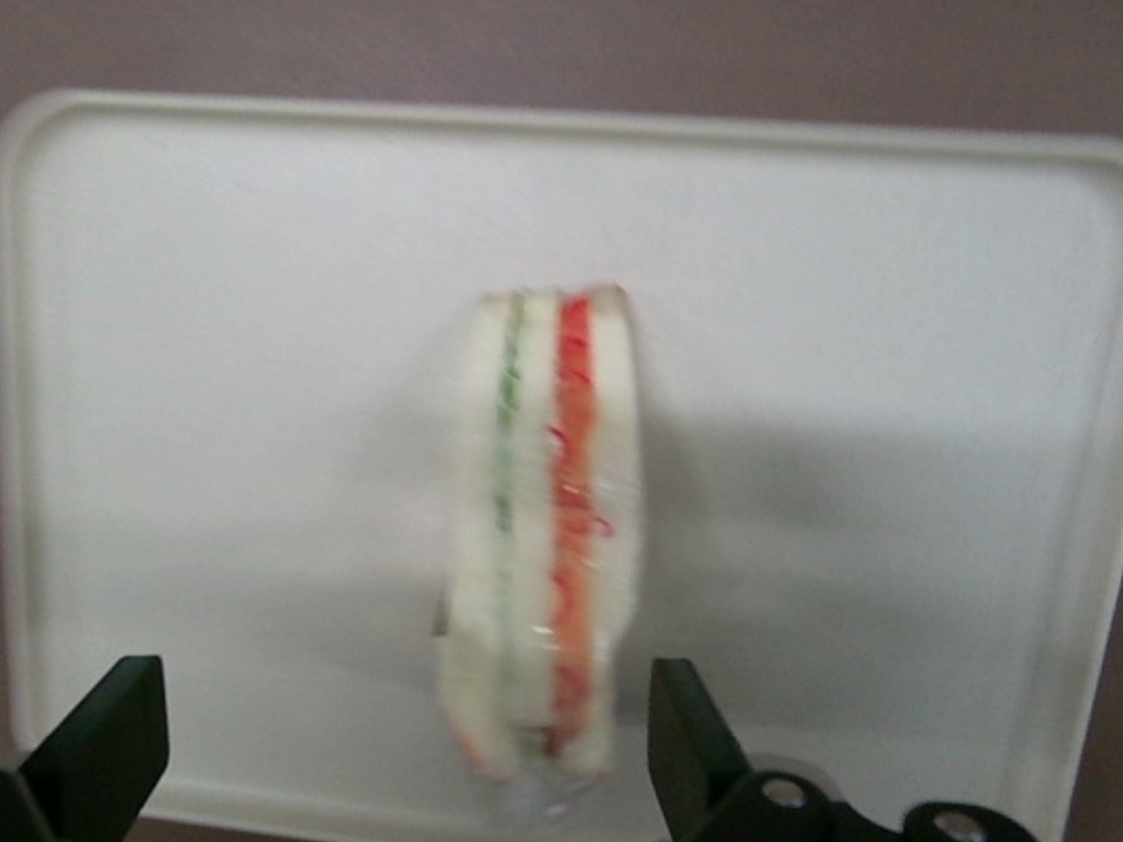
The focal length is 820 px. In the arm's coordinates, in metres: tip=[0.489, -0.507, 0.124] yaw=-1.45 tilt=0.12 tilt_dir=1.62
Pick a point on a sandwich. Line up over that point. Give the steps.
Sandwich: pixel (538, 534)
Going straight down, the gripper lands at: (453, 570)
Offset right in the image ≈ 0.022 m
Offset up in the image ≈ 0.010 m
Image right, in the arm's axes = (cos(yaw), sin(yaw)) = (cos(-1.45), sin(-1.45)) = (0.121, -0.993)
Image up, in the arm's axes = (-sin(yaw), cos(yaw)) = (0.993, 0.121)
Move = offset right · image right + offset up · image up = 0.022 · (0.121, -0.993) + 0.010 · (0.993, 0.121) = (0.013, -0.021) m
Target = tip + move = (0.489, -0.507) + (0.013, -0.021) = (0.502, -0.528) m
Length of the move = √(0.013² + (-0.021)²) = 0.025 m
Lined up before moving (within 0.02 m)? 0.025 ≥ 0.02, so no
